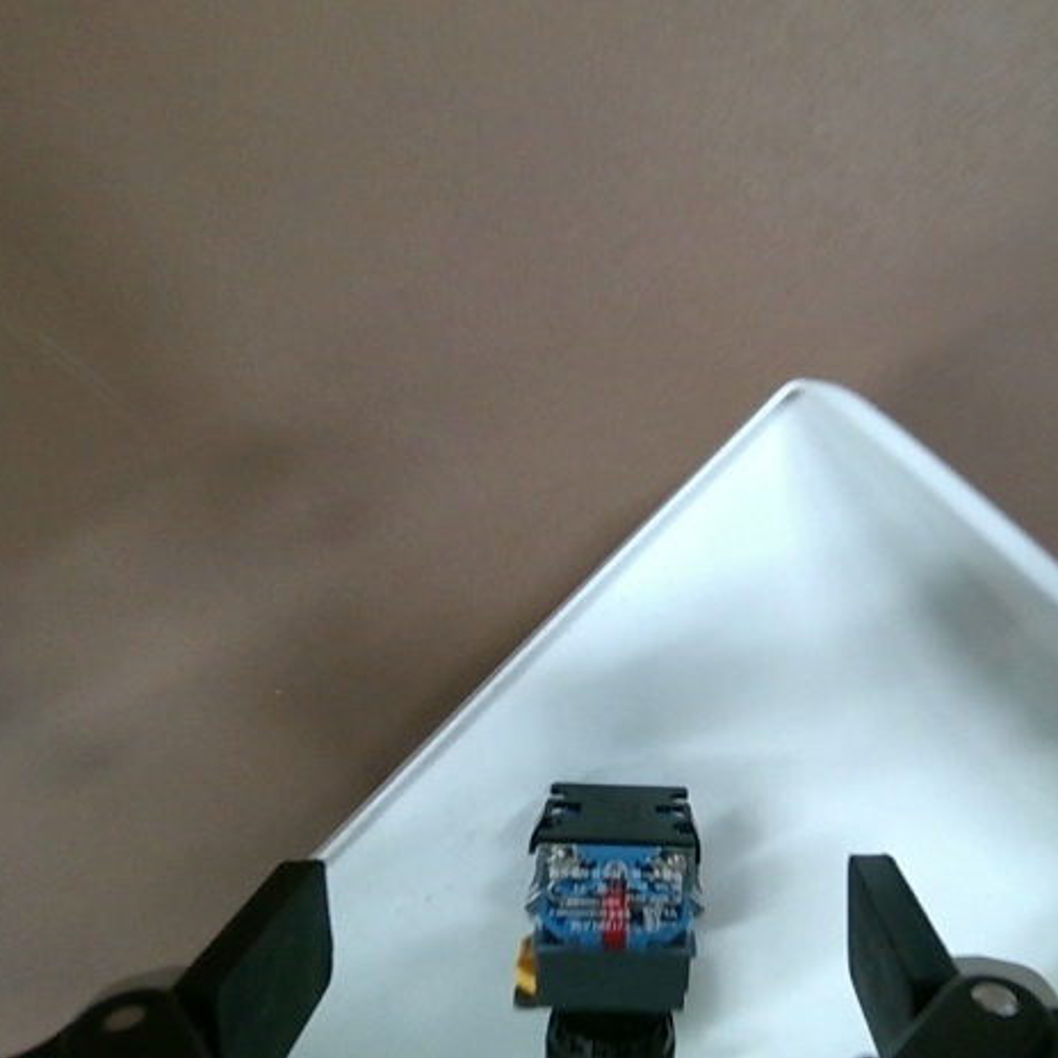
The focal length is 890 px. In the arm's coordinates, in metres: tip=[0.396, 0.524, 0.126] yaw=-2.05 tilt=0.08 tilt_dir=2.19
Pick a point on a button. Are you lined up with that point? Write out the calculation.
Button: pixel (612, 913)
Spot straight below the gripper: (599, 802)
Gap right in the image ≈ 0.003 m
Gap up in the image ≈ -0.017 m
Image right, in the arm's axes = (cos(yaw), sin(yaw)) = (cos(-2.05), sin(-2.05)) = (-0.461, -0.887)
Image up, in the arm's axes = (-sin(yaw), cos(yaw)) = (0.887, -0.461)
Move = gap right × image right + gap up × image up = 0.003 × (-0.461, -0.887) + (-0.017) × (0.887, -0.461) = (-0.016, 0.005) m
Goal = tip + move = (0.396, 0.524) + (-0.016, 0.005) = (0.380, 0.529) m
Length of the move = √((-0.016)² + 0.005²) = 0.017 m
Lined up (within 0.02 m)? 0.017 < 0.02, so yes
